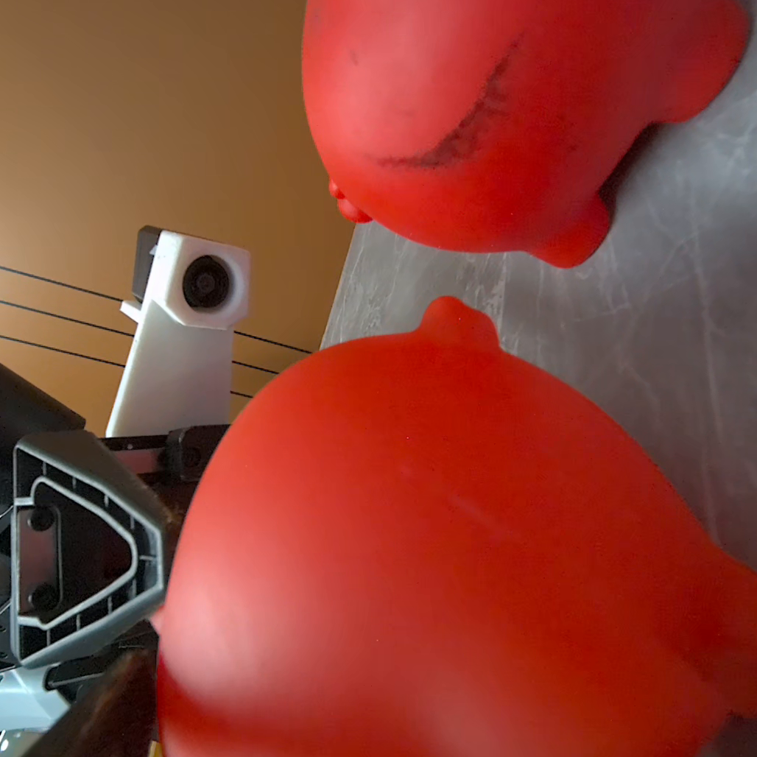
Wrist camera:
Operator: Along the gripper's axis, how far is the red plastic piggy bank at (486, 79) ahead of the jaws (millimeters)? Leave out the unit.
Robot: 67
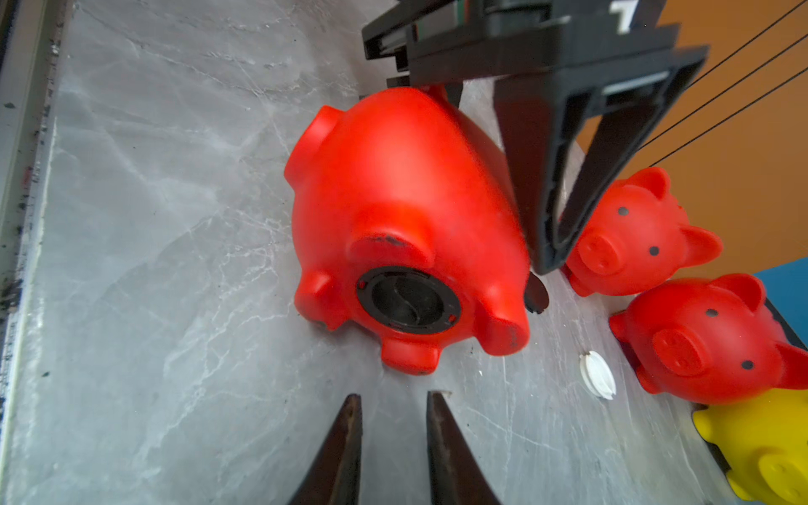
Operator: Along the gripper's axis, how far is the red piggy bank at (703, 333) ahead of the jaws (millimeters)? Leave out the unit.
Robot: 114
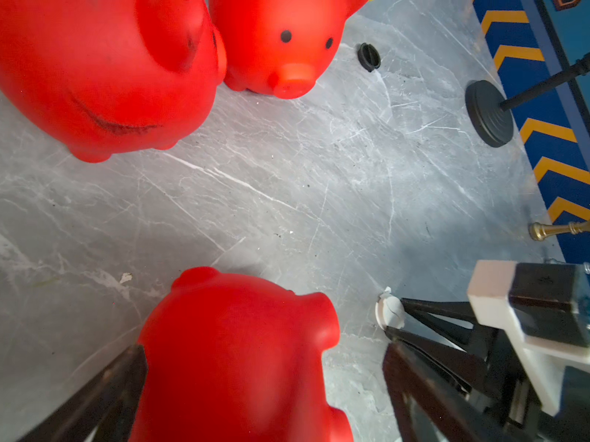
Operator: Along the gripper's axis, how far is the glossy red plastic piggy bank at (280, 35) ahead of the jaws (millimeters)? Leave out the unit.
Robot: 135
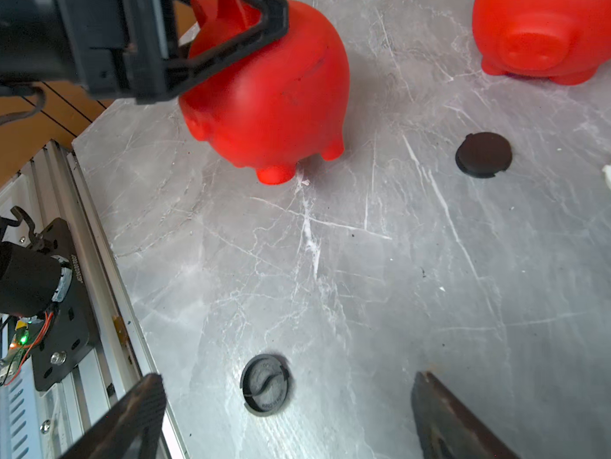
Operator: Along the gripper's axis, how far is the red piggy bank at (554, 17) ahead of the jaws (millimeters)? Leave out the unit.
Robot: 140
